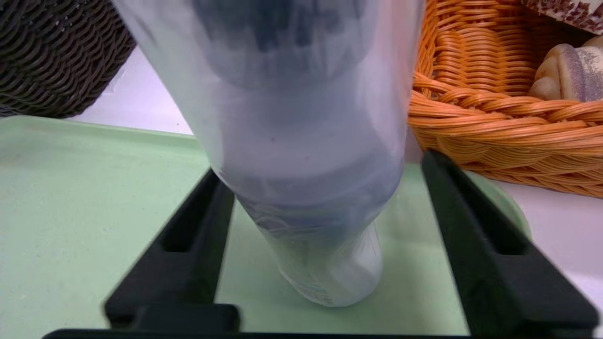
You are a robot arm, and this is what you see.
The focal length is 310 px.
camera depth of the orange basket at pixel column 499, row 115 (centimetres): 9.5
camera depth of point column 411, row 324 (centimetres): 14.0
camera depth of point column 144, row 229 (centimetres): 18.5
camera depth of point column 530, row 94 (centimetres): 16.8
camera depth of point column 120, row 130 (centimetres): 22.7
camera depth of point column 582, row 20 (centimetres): 15.9
